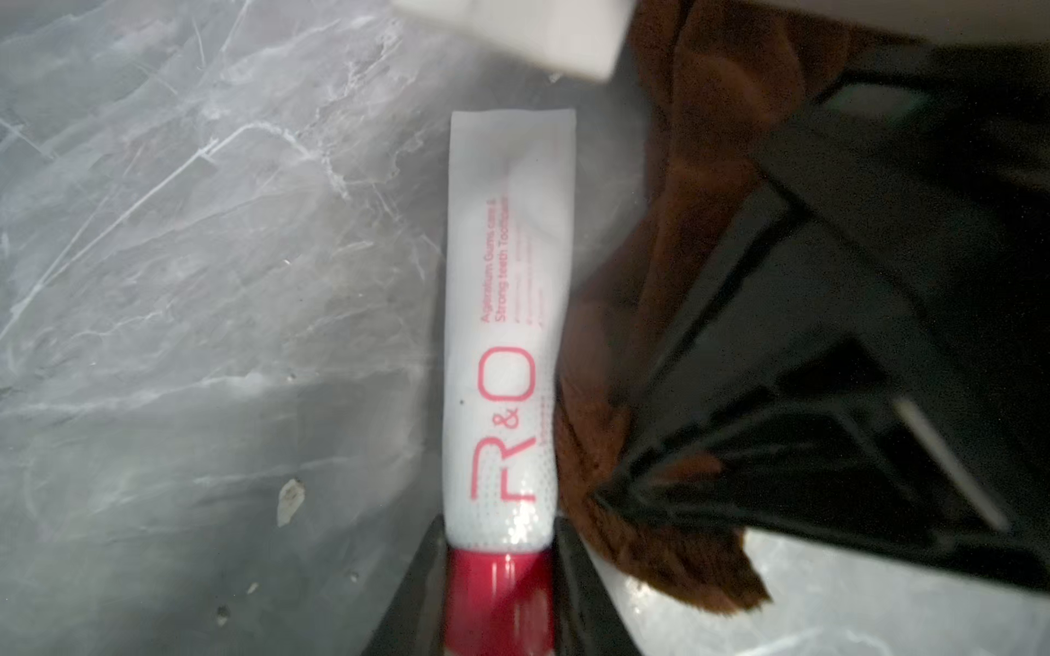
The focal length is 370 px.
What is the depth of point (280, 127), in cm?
15.5
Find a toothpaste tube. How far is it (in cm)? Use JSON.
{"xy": [483, 345], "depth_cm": 10.9}
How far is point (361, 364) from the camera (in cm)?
12.9
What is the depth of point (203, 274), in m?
0.14
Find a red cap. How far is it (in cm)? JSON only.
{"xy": [497, 593], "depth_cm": 8.7}
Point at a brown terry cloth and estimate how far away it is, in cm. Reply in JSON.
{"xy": [730, 60], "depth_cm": 12.2}
